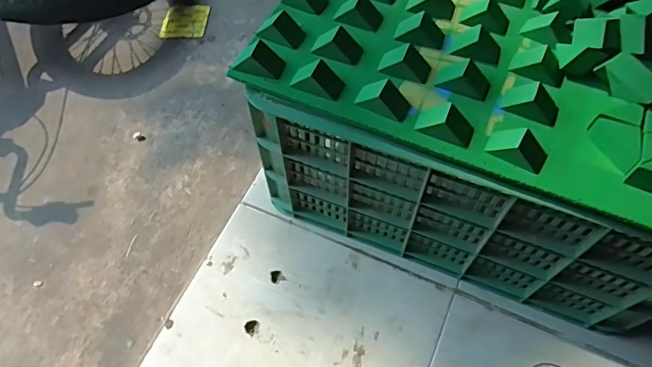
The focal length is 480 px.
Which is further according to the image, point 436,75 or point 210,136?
point 210,136

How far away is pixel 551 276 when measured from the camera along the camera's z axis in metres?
0.644

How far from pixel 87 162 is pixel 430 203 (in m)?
0.820

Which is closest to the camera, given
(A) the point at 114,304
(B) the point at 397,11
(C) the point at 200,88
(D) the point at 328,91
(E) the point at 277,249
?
(D) the point at 328,91

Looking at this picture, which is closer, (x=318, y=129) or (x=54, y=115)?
(x=318, y=129)

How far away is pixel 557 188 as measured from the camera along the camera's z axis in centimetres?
49.6

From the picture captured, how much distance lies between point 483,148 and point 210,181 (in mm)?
643

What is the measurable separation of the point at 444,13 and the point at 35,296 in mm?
890

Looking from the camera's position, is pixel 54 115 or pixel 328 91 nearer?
pixel 328 91

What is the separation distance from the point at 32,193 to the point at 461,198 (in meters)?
0.932

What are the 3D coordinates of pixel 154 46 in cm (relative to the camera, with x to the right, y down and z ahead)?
(-45.9, -36.5, 127.7)

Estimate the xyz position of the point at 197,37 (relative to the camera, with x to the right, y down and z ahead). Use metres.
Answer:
(-0.339, -0.386, 1.264)

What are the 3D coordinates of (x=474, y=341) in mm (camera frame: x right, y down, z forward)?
(230, 243, 737)

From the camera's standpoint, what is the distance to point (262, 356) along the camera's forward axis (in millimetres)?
726

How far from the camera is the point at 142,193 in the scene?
1.021 meters

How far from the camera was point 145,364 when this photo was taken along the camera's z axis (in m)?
0.724

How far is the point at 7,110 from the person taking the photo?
1201 millimetres

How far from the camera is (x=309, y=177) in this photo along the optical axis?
71.0 centimetres

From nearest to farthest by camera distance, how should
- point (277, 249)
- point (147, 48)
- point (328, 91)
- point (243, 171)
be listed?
point (328, 91) < point (277, 249) < point (243, 171) < point (147, 48)

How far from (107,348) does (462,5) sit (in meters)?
0.808

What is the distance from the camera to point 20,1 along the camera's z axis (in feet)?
3.522

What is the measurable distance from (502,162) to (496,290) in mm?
330

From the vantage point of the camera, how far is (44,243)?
0.980m
